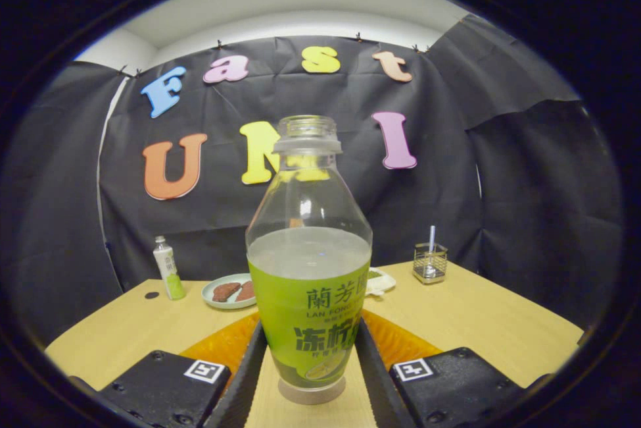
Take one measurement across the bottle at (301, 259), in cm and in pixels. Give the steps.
Physical span: about 5.3 cm
Opposite edges: (248, 259), (369, 259)
Apparent span = 369 - 248 = 121 px
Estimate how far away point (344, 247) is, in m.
0.085
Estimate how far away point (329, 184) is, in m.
0.091
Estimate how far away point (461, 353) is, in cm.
6.0
